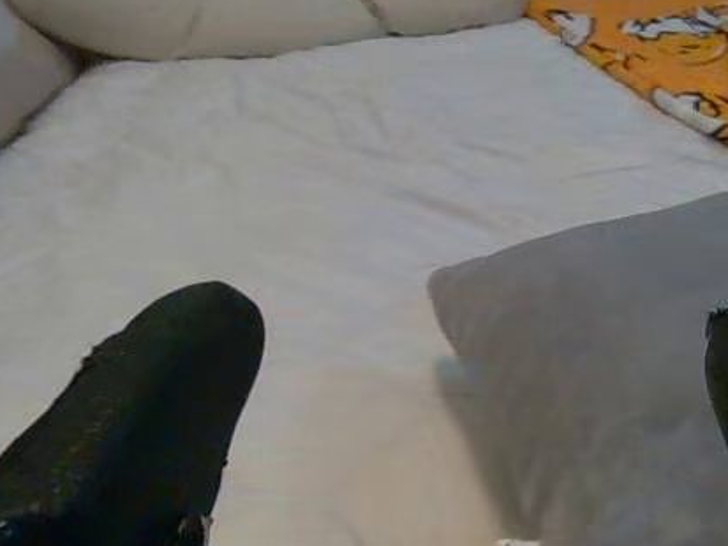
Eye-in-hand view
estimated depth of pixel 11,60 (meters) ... 0.858
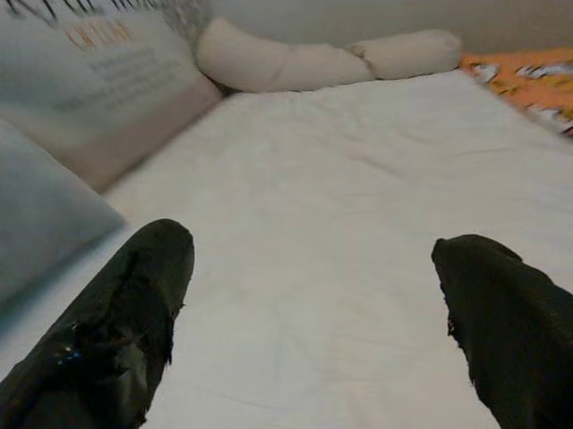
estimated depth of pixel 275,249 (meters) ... 0.416
